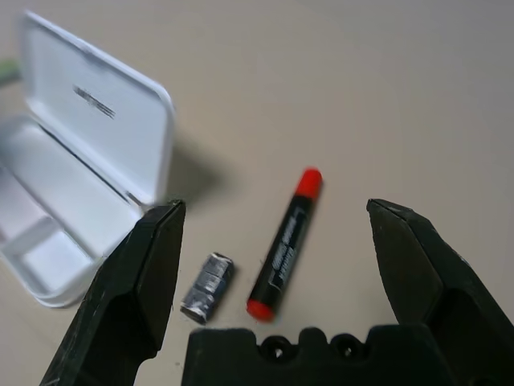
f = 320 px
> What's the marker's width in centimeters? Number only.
1.8
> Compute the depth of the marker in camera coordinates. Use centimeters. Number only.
19.6
